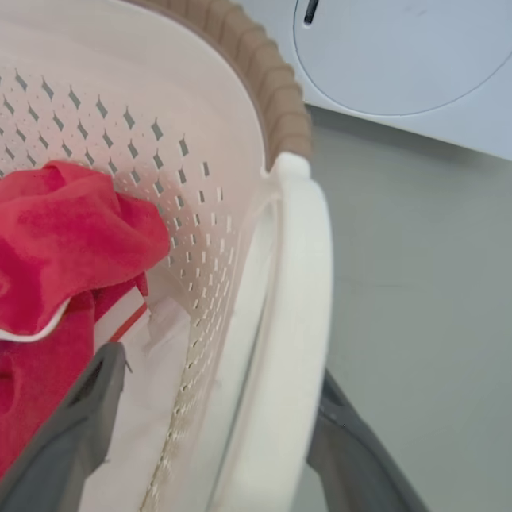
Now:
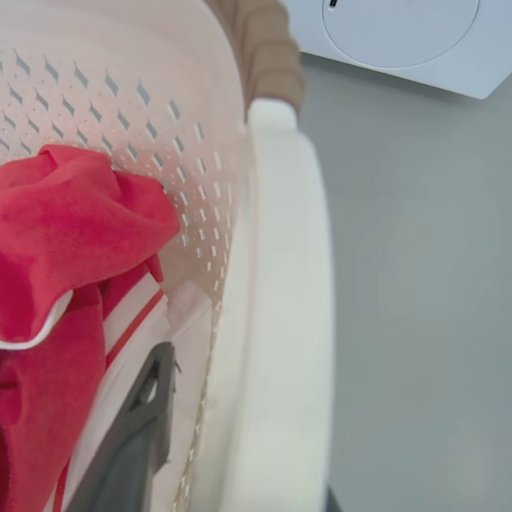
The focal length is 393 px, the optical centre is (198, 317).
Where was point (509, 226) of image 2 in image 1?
out of view
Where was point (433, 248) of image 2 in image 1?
out of view
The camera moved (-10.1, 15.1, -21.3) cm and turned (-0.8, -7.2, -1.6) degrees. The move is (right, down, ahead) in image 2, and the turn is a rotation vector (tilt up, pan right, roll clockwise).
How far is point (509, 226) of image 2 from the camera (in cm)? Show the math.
In image 1: out of view, so can't triangulate
Estimated depth ~ 26.4 cm
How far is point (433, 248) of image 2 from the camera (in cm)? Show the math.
In image 1: out of view, so can't triangulate
Estimated depth ~ 25.6 cm
